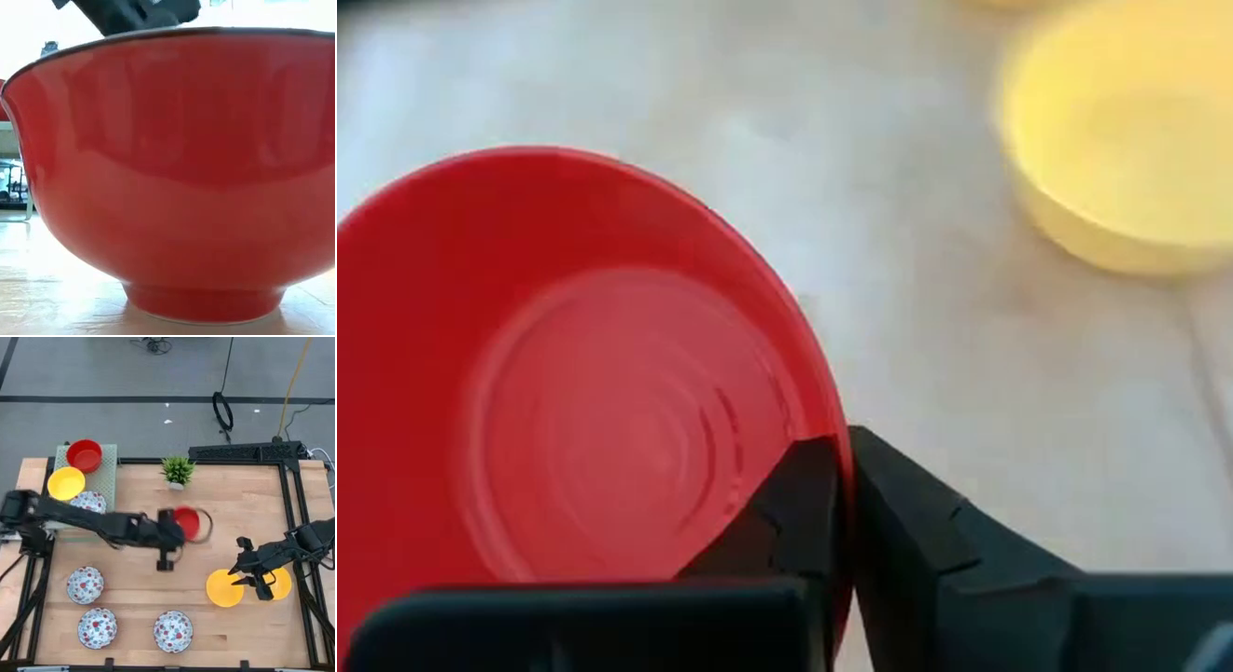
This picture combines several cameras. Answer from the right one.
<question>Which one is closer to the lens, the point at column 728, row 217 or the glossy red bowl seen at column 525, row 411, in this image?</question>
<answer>The glossy red bowl seen at column 525, row 411</answer>
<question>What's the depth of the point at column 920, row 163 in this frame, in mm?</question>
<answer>About 275 millimetres</answer>
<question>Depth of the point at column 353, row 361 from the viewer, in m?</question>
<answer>About 0.128 metres</answer>
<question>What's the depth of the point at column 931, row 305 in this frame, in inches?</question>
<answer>About 9.7 inches</answer>
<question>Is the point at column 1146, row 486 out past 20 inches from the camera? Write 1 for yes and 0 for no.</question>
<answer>0</answer>
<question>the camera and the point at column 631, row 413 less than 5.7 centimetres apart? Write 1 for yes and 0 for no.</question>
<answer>0</answer>
